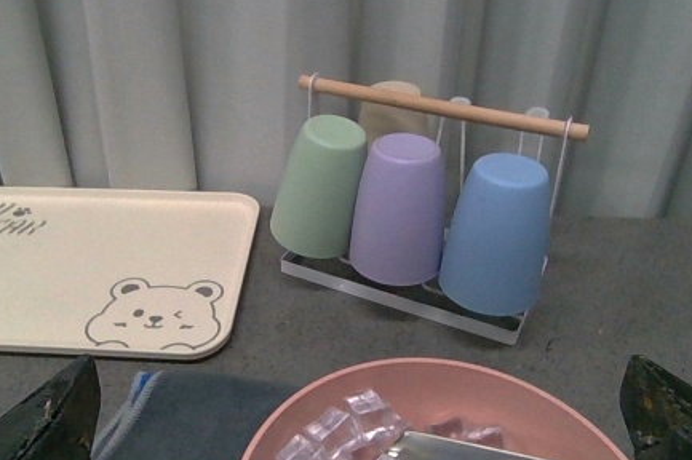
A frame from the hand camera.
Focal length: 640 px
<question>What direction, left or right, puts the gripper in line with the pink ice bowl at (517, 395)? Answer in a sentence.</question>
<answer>In this image, the pink ice bowl sits on the gripper's right.</answer>
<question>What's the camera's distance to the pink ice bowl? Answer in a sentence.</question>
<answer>The pink ice bowl has a depth from the camera of 0.355 metres.</answer>
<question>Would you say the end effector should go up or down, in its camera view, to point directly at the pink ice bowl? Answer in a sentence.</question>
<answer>Seen from the hand camera, aiming at the pink ice bowl calls for a shift down.</answer>
